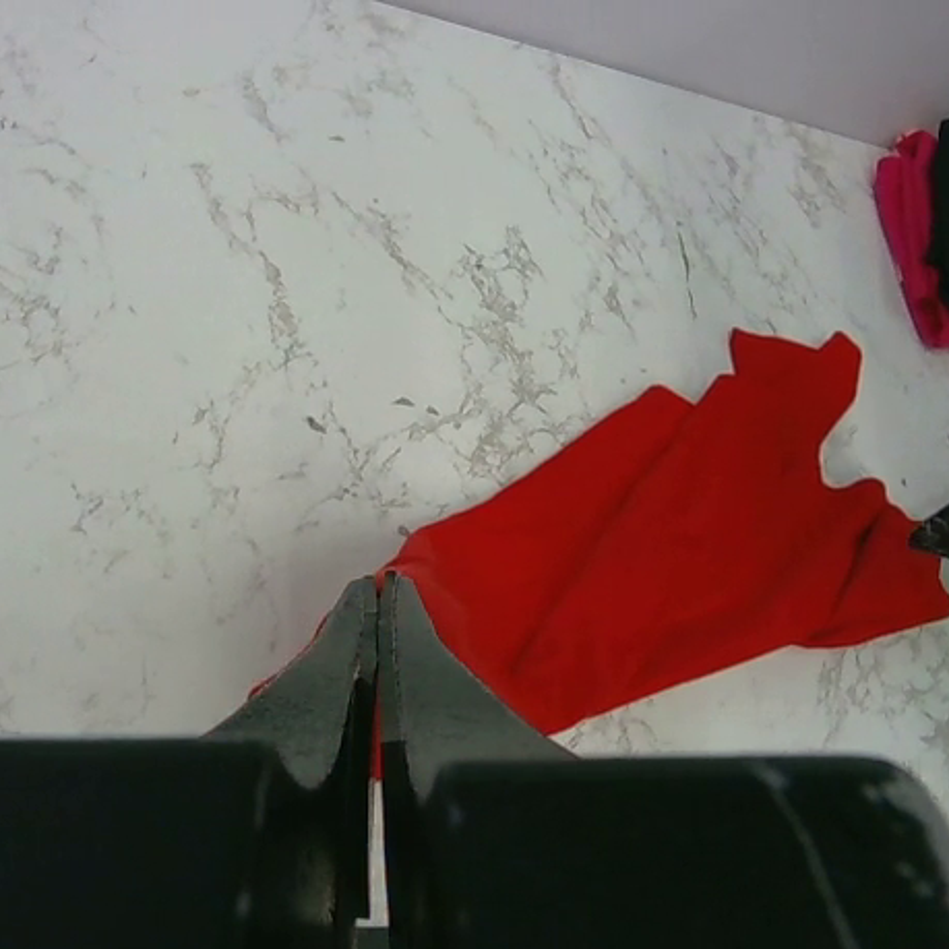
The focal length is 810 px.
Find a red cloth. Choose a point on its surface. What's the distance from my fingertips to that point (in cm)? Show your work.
Where the fingertips would meet: pixel (379, 600), depth ≈ 14.9 cm
Red cloth: pixel (681, 546), depth ≈ 51.7 cm
Forward = object depth - fingertip depth = 51.7 - 14.9 = 36.8 cm
Right of the fingertips ≈ 18.9 cm
Down from the fingertips ≈ 1.2 cm
Total distance = √(forward² + right² + down²) = √(36.8² + 18.9² + 1.2²) = 41.4 cm
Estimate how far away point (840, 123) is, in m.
0.791
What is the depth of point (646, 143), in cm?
71.1
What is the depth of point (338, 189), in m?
0.593
